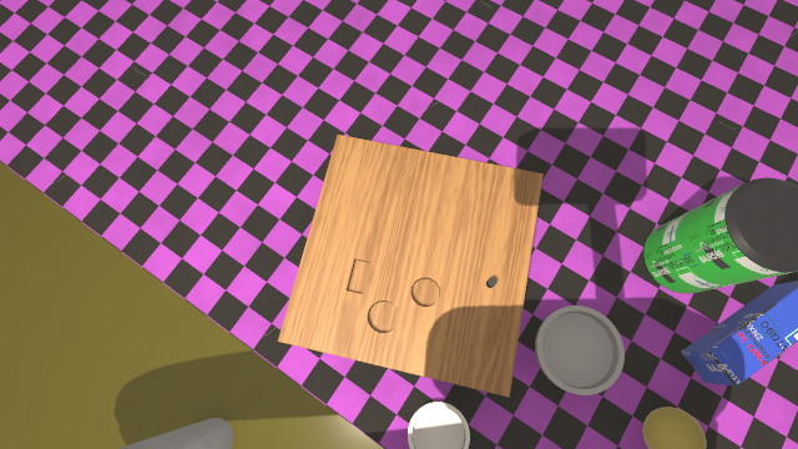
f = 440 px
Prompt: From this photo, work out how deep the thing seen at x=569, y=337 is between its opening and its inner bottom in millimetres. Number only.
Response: 10

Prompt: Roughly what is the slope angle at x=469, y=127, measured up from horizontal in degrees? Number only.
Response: 0

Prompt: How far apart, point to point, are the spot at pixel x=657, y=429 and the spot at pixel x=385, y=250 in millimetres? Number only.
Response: 258

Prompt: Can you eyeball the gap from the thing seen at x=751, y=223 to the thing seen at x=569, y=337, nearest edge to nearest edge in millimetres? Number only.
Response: 61

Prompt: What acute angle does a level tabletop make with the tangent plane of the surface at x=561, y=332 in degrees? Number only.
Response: 0

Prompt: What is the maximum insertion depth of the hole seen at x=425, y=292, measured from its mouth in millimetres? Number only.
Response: 9

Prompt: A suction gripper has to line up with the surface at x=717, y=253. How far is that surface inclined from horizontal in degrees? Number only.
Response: 90

